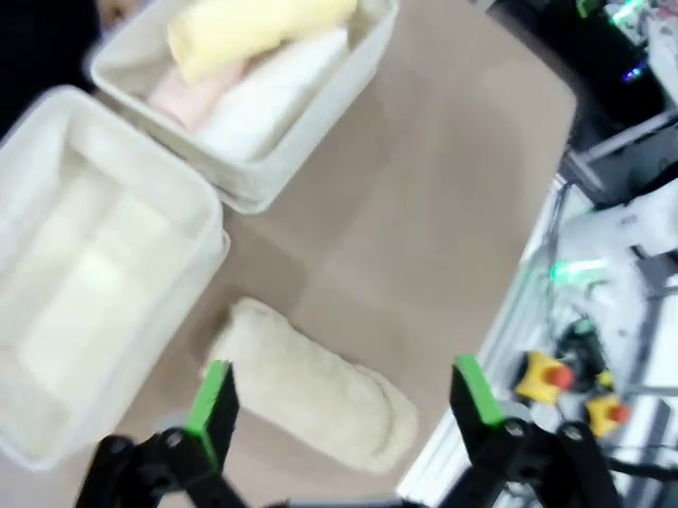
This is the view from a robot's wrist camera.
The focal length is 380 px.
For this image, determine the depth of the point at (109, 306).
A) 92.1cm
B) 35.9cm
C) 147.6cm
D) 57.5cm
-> B
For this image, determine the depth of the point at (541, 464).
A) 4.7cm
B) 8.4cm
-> B
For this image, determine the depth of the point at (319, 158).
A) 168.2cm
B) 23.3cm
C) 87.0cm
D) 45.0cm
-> D
